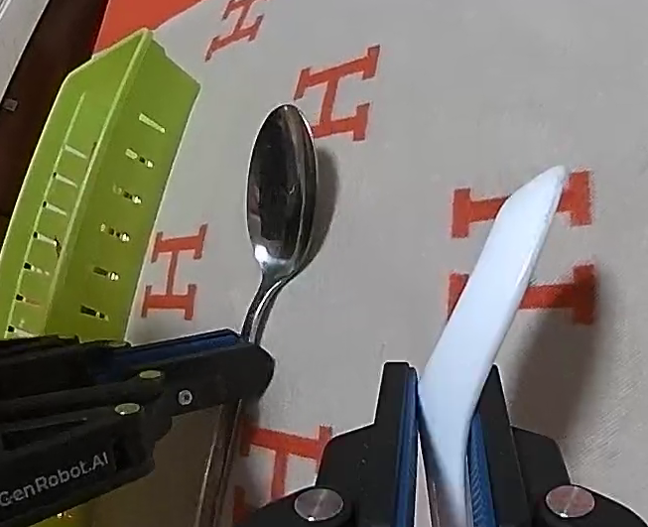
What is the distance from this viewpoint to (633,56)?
0.16 meters

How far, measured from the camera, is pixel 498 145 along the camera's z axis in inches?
7.25

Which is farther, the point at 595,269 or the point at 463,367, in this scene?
the point at 595,269

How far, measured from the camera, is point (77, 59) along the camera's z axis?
55.5cm

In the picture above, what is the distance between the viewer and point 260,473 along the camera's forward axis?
209 millimetres

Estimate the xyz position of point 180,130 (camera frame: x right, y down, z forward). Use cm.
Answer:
(-8.1, -7.1, 32.4)

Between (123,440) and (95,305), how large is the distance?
0.487 feet

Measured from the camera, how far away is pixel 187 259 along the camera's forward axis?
11.05 inches

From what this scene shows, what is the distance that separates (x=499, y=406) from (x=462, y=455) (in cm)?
1.1

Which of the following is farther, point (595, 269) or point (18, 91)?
point (18, 91)

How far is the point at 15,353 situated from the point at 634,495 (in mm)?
201

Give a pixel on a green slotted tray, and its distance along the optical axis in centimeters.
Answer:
[110, 151], 29.1 centimeters

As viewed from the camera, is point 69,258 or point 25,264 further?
point 25,264

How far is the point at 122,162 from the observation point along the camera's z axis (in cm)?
29.6

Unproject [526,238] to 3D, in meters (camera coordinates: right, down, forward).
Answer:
(0.039, -0.005, 0.113)

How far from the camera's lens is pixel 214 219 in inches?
10.86

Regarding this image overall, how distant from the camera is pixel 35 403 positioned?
0.15 metres

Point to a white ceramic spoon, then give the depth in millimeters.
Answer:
[508,251], 114 millimeters

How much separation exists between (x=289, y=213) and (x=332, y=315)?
0.131 ft
